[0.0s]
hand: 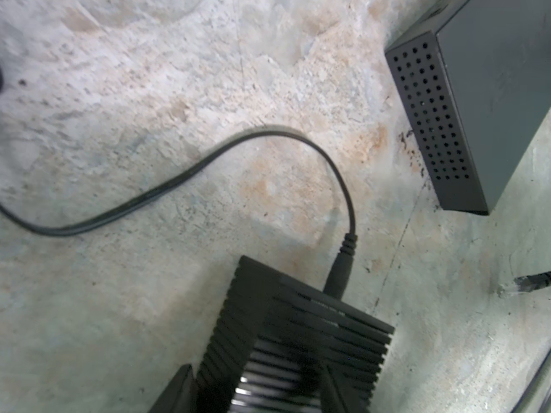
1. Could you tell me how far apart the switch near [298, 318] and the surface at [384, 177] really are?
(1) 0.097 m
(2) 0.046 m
1
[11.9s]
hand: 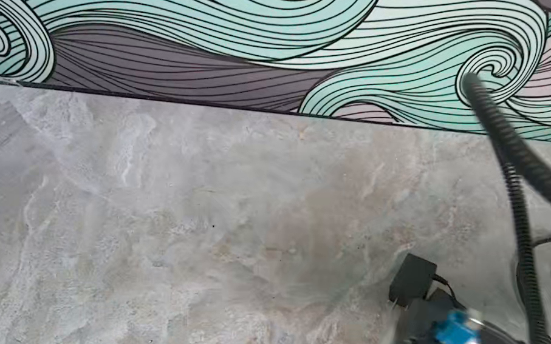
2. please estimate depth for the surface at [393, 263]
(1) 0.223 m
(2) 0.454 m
2
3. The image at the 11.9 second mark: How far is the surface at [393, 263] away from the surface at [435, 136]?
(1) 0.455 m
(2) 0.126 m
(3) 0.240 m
3
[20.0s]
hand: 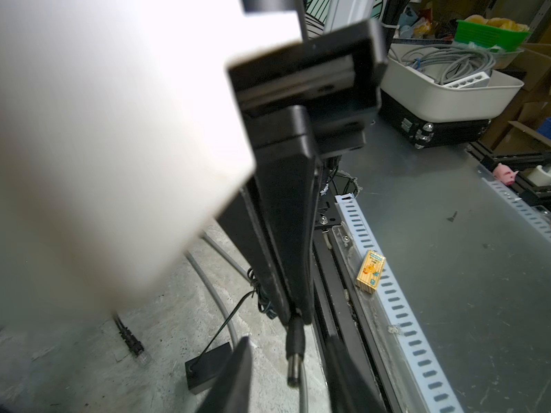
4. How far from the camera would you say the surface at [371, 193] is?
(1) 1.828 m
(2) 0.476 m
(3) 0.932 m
2
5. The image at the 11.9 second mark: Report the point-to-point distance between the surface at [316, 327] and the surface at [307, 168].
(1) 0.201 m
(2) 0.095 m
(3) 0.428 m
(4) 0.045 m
1
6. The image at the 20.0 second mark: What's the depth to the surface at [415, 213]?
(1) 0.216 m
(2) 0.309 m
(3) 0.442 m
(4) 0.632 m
3
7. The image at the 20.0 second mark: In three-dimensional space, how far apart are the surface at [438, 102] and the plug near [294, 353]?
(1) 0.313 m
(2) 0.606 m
2
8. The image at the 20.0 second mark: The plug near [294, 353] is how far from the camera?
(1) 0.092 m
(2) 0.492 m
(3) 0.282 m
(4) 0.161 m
1
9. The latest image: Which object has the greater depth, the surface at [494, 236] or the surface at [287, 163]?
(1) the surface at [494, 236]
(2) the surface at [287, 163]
1
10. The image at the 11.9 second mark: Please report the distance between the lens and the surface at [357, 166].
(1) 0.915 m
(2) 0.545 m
2
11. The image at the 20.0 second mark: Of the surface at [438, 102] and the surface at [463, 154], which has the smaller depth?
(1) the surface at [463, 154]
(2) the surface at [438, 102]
2
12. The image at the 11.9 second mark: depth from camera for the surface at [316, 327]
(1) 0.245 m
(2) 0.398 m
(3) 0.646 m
2
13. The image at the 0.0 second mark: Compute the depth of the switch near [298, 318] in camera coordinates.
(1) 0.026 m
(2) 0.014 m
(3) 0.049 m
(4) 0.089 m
4
